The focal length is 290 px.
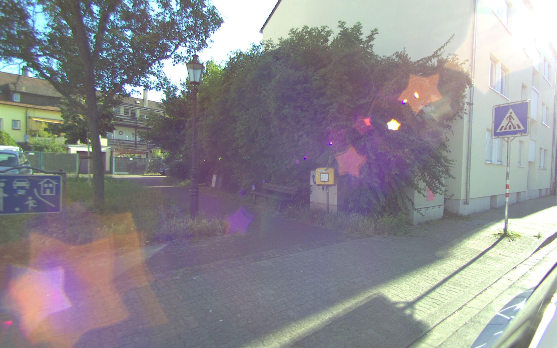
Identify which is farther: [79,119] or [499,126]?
[79,119]

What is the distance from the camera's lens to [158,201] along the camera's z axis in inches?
353

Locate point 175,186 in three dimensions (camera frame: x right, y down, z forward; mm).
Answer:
(-5629, 835, 16282)

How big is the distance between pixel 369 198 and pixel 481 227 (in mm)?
3384

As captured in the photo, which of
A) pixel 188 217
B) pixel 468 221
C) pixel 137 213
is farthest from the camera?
pixel 468 221

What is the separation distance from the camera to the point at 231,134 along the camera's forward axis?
38.3 ft

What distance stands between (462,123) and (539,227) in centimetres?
355

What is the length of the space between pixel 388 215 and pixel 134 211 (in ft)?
22.1

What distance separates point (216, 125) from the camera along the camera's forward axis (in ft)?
39.6

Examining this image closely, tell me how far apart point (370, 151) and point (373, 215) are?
1.55 m

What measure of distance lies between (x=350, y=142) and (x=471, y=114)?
560 cm

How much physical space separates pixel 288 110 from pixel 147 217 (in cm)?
467

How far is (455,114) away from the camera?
30.1 feet

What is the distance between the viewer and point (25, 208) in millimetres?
4894

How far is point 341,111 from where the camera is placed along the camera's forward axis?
7535mm

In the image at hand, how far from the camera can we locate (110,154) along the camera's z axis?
1095 inches

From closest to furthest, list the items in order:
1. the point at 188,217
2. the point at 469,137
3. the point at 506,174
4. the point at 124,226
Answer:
1. the point at 124,226
2. the point at 188,217
3. the point at 469,137
4. the point at 506,174

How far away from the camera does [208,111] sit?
41.7 feet

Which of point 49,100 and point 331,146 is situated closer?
point 331,146

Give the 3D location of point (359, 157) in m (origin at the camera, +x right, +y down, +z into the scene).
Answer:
(2.06, -0.30, 6.99)

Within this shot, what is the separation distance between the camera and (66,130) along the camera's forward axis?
12.3m

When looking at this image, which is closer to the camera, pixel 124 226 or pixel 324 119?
pixel 124 226

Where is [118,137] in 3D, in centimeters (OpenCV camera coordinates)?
(-1943, -395, 3573)
